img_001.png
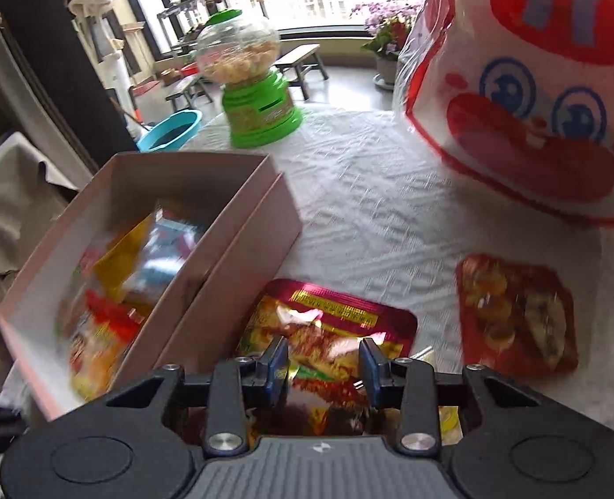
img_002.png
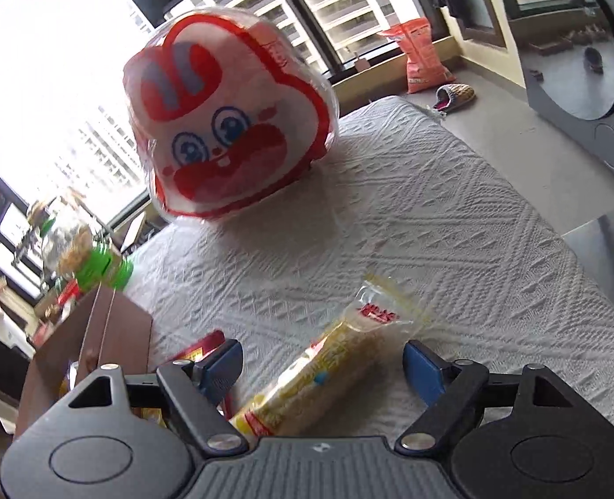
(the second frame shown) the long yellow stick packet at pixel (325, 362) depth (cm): 13
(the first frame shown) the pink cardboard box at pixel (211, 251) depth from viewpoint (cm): 16
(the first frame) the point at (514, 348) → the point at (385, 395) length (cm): 10
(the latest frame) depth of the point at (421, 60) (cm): 141
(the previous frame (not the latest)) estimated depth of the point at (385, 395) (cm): 9
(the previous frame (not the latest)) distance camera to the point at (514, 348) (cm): 13
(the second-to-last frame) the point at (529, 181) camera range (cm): 18
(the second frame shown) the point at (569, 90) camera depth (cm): 67
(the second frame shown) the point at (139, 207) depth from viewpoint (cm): 218
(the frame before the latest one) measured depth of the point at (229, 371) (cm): 8
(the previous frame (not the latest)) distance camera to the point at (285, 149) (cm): 32
